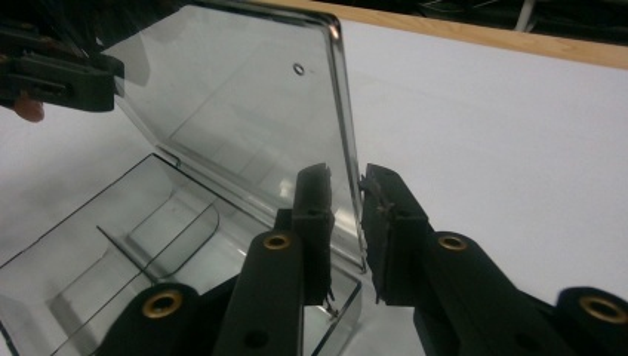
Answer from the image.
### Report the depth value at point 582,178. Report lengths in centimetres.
22.5 centimetres

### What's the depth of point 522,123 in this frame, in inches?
10.5 inches

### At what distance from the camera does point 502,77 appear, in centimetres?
31.2 centimetres

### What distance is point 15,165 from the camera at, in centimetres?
32.8 centimetres

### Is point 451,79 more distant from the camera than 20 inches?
No

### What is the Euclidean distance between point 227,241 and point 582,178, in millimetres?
255 millimetres

